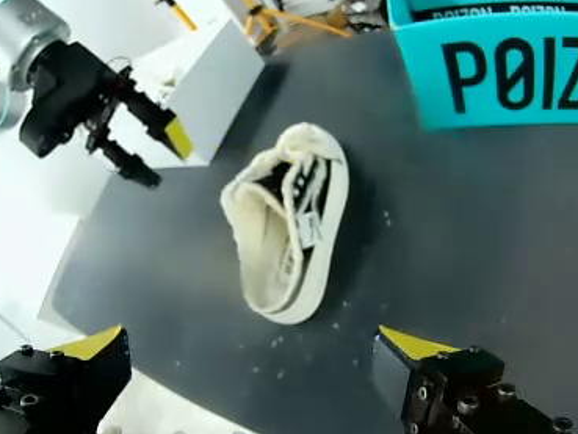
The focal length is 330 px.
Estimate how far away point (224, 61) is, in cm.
59.4
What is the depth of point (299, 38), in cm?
207.7
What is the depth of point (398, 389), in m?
0.086
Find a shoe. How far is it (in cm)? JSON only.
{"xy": [285, 202], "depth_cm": 33.0}
